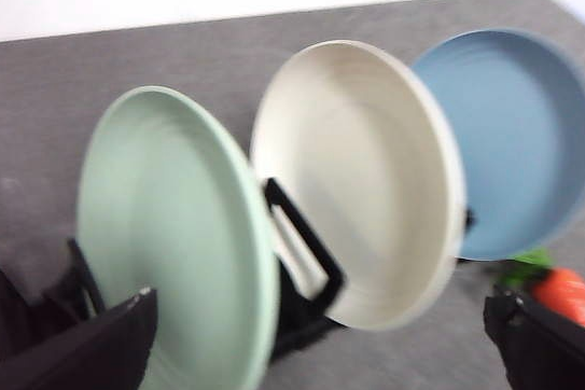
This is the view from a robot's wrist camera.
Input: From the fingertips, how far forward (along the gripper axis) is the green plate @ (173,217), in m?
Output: 0.174
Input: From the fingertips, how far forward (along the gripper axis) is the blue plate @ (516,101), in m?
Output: 0.325
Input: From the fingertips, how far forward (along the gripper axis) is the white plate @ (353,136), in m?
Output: 0.246
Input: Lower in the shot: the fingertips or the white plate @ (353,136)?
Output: the fingertips
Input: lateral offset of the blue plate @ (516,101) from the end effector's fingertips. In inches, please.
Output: right 6.7
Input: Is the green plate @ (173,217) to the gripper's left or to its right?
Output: left
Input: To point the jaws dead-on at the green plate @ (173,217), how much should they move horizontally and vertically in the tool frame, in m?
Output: left 0.096 / down 0.045
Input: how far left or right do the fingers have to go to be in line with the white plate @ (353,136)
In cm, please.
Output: right 2.2
